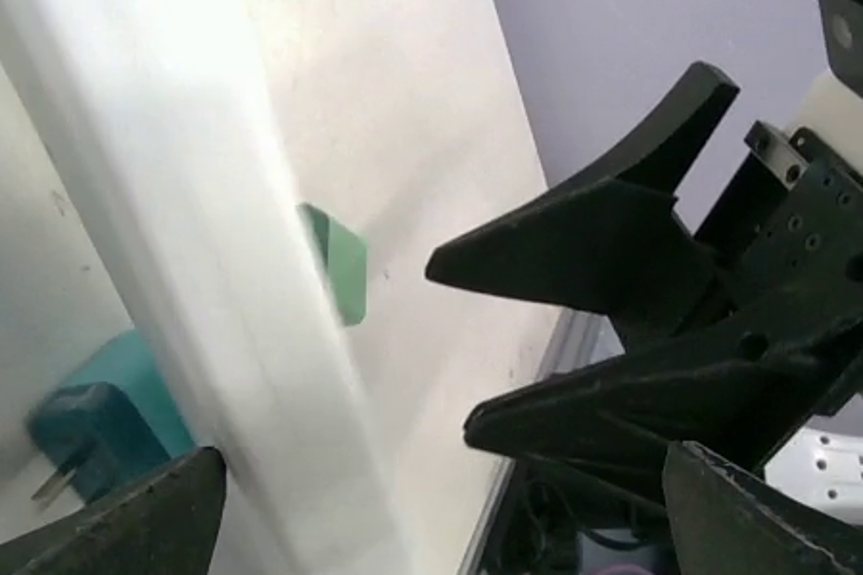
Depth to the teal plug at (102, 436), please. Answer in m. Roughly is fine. 0.20 m.
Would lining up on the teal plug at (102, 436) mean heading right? No.
